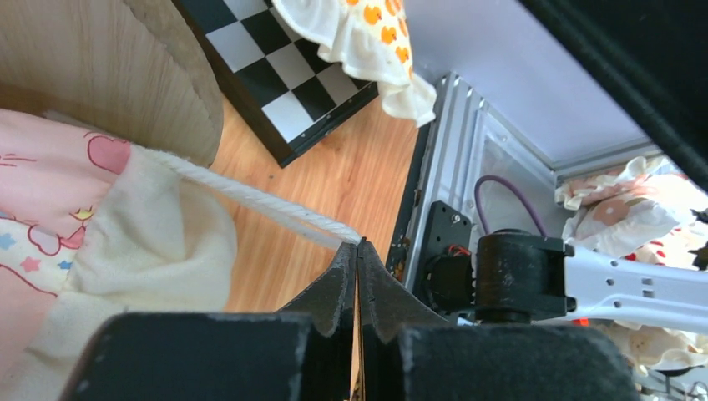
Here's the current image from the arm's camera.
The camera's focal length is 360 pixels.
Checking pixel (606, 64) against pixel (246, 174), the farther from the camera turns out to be pixel (246, 174).
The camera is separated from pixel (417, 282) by 41.1cm.
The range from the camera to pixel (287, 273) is 32.7cm.
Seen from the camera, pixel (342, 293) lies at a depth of 9.0cm.
